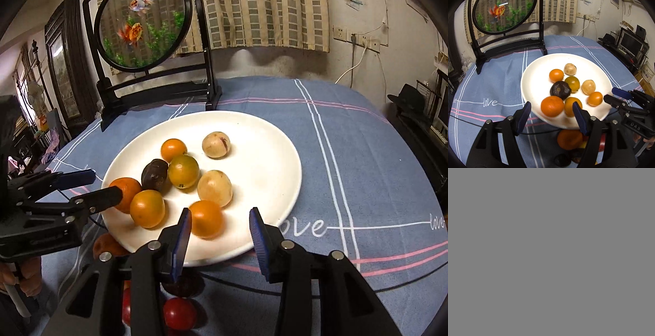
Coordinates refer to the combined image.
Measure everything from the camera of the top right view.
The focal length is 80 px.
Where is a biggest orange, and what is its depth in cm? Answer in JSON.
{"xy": [552, 106], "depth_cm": 13.5}
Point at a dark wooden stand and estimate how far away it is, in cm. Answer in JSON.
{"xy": [510, 42], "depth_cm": 31.2}
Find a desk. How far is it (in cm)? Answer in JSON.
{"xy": [499, 80], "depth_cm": 22.2}
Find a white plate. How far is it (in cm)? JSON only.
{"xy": [530, 82], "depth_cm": 20.4}
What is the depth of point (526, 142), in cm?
11.7
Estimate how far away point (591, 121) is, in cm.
6.8
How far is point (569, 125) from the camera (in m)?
0.118
